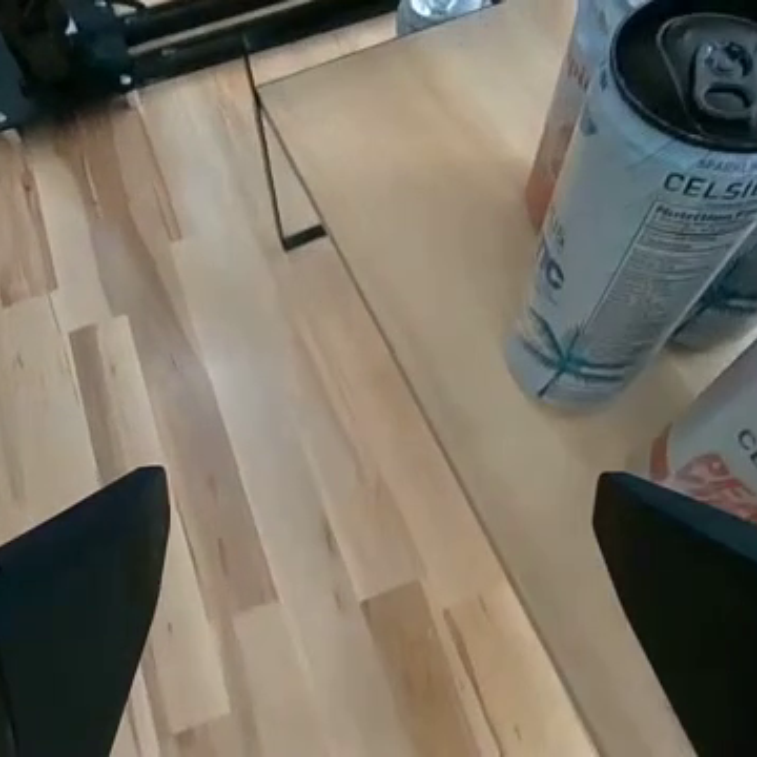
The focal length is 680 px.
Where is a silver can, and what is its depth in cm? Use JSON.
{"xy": [715, 93], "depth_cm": 16.1}
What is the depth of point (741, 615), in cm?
7.4
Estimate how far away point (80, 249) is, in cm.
52.8
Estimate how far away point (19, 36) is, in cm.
52.9
